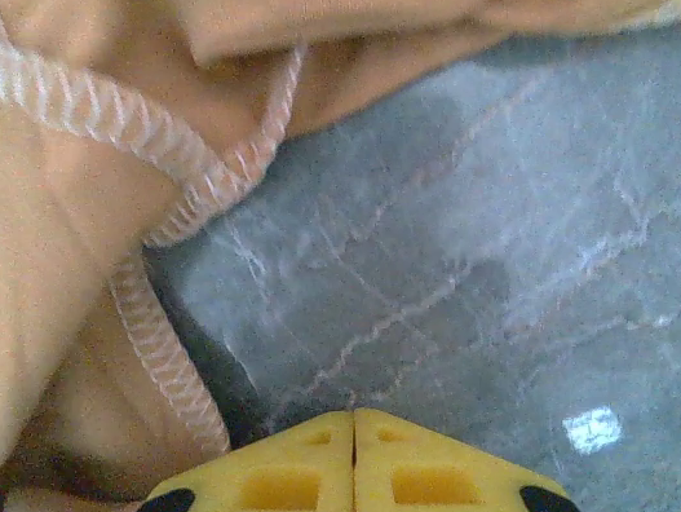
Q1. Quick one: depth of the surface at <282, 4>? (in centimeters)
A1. 6.5 cm

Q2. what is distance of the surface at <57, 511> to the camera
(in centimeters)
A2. 8.0 cm

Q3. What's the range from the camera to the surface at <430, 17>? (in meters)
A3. 0.068 m

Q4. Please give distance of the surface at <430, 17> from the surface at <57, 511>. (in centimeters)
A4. 9.3 cm

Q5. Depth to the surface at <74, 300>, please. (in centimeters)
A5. 7.2 cm

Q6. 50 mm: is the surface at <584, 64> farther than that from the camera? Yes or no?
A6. yes

